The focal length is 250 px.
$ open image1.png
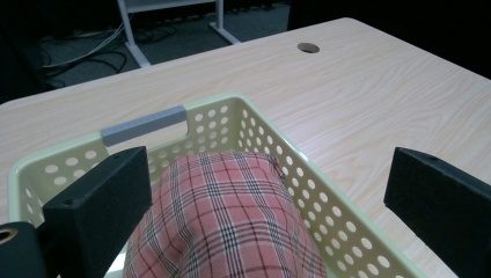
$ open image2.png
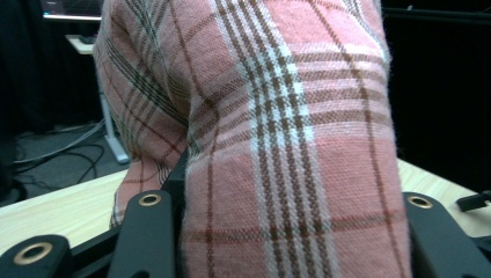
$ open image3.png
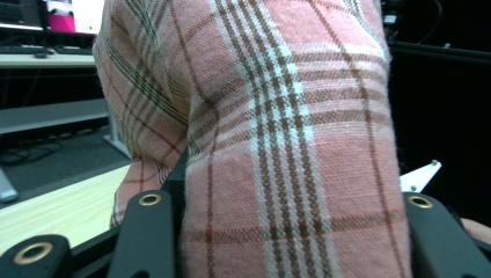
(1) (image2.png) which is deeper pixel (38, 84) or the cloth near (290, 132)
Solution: pixel (38, 84)
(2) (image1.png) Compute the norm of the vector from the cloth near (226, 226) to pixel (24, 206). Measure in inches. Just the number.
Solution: 5.8
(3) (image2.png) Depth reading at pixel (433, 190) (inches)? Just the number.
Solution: 20.1
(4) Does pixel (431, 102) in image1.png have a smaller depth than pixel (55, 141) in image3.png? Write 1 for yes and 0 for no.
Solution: 1
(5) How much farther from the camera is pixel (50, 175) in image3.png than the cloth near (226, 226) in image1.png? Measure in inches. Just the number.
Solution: 57.1
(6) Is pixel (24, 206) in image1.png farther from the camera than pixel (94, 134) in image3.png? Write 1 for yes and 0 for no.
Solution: 0
